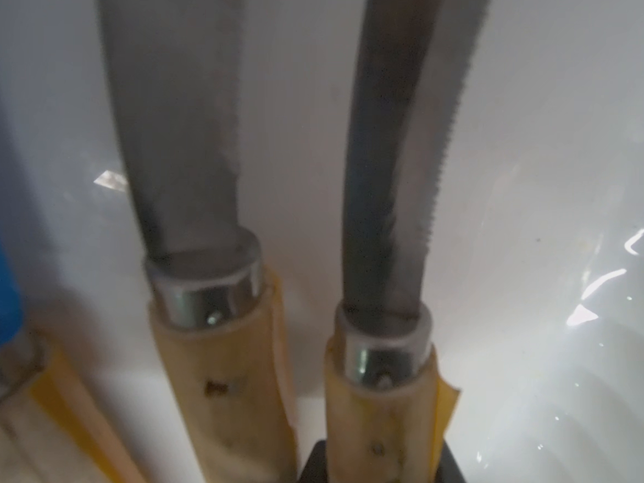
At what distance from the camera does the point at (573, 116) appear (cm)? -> In this image, the depth of the point at (573, 116) is roughly 6.6 centimetres.
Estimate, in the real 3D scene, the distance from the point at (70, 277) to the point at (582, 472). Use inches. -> The segment joining the point at (70, 277) and the point at (582, 472) has a length of 6.0 inches.
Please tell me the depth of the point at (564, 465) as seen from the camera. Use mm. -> The point at (564, 465) appears at a camera distance of 121 millimetres.
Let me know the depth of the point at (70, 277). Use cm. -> The point at (70, 277) has a depth from the camera of 6.8 centimetres.
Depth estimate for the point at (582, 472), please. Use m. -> The camera sees the point at (582, 472) at a depth of 0.114 metres.
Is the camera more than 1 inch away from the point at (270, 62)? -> Yes.
